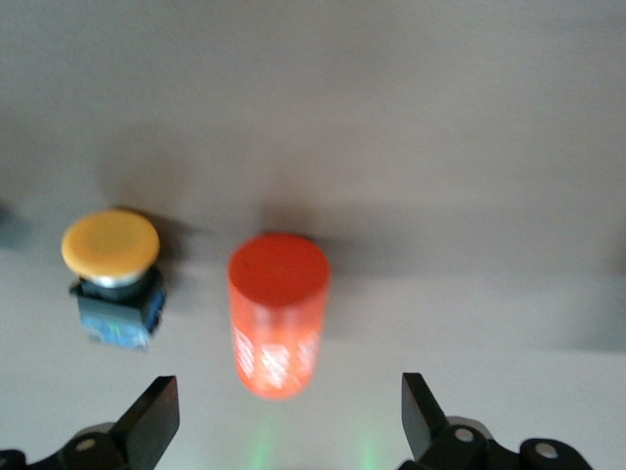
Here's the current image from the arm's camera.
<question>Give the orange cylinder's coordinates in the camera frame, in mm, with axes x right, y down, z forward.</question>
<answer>(-16, 15, 167)</answer>
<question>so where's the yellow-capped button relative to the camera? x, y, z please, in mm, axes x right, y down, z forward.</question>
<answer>(-92, 2, 169)</answer>
